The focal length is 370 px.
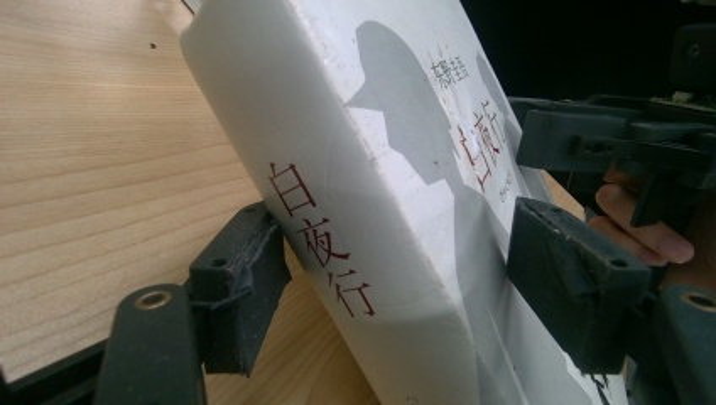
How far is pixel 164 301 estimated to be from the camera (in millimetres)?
66

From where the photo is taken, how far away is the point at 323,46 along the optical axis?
6.9cm

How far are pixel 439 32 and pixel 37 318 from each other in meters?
0.165

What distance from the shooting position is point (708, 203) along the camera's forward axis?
0.552 feet

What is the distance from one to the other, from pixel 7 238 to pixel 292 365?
0.108 meters

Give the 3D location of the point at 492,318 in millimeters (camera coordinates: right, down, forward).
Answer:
(32, 28, 87)

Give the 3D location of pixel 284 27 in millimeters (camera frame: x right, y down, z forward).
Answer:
(-14, -32, 67)

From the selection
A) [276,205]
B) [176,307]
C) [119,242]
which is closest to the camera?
[176,307]

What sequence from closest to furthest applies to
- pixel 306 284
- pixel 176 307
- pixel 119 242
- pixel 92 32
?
pixel 176 307, pixel 119 242, pixel 306 284, pixel 92 32

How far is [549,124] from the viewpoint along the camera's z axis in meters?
0.146

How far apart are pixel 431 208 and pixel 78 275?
12.3 centimetres

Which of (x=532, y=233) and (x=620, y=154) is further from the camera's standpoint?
(x=620, y=154)

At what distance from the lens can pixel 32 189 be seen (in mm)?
135

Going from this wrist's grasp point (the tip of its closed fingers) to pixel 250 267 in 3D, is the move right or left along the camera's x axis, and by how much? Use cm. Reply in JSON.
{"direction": "left", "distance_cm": 3.1}

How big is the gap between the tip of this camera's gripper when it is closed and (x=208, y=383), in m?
0.080

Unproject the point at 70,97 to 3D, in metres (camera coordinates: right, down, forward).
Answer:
(-0.134, -0.049, 0.169)

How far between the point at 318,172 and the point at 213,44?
3.3 centimetres

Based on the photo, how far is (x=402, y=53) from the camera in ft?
0.304

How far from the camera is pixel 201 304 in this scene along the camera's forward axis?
6.9cm

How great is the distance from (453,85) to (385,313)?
84 mm

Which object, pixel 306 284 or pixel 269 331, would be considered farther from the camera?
pixel 306 284

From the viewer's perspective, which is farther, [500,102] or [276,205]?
[500,102]

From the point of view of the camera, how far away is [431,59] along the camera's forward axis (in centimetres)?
11.3

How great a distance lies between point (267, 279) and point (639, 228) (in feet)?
0.635

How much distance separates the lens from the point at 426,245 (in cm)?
7.6

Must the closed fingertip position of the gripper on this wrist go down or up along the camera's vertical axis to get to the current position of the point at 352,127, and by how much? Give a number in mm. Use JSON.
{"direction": "up", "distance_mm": 22}

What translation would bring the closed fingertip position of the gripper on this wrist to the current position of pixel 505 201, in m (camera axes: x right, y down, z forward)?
(0.042, -0.008, 0.015)
